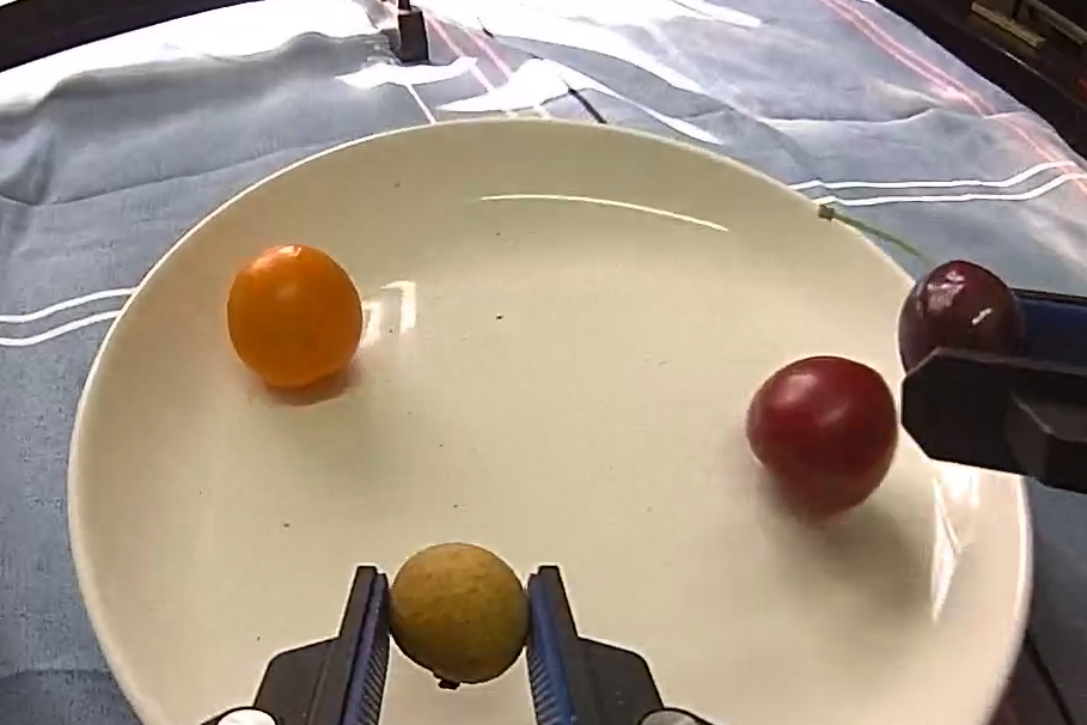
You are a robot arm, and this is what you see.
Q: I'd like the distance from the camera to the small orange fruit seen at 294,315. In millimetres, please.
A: 196 millimetres.
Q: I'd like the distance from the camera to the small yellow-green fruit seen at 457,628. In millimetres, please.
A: 110 millimetres.
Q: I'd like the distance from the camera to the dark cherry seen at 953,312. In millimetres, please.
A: 101 millimetres.
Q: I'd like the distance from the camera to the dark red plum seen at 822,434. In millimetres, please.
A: 165 millimetres.
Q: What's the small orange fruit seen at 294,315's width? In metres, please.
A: 0.039 metres.
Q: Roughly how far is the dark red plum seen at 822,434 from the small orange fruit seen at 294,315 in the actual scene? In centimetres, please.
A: 14.1 centimetres.
